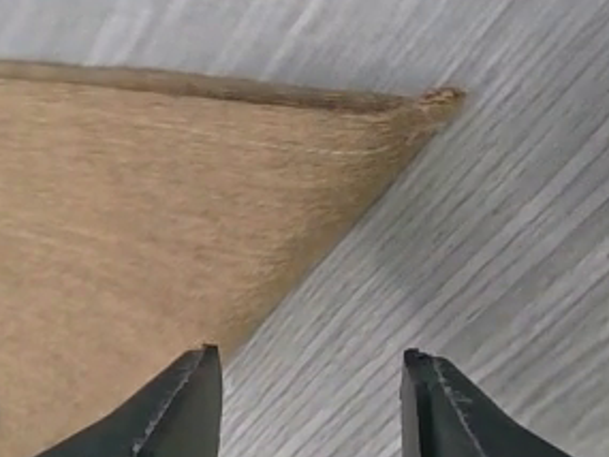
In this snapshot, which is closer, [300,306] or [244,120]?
[244,120]

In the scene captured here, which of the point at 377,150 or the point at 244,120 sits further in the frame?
the point at 244,120

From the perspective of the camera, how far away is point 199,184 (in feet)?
0.697

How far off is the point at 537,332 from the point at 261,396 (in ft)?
0.273

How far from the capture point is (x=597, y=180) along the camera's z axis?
0.560ft

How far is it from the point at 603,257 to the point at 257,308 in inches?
3.37

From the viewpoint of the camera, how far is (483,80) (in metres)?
0.182

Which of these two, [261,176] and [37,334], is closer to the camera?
[261,176]

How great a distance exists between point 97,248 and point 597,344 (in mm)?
149

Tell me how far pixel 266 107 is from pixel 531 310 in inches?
2.93

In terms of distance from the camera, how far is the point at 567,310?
0.582 feet

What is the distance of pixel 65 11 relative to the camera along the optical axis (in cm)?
25.5

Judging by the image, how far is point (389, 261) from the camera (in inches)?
7.93

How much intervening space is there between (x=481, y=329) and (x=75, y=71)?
5.67 inches

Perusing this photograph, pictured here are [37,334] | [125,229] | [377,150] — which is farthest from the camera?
[37,334]

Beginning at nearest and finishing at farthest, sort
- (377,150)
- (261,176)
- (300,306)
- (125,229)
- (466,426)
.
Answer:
1. (466,426)
2. (377,150)
3. (261,176)
4. (300,306)
5. (125,229)

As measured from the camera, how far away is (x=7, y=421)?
0.967 feet

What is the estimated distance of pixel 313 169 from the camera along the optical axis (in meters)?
0.184

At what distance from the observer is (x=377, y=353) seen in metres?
0.207

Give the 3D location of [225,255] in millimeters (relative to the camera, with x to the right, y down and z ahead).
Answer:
(-20, 7, 210)

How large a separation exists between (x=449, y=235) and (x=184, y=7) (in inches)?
3.78

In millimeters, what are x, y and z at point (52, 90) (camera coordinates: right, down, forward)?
(-76, -41, 256)

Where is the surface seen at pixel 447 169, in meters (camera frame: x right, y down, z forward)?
(0.032, -0.013, 0.189)
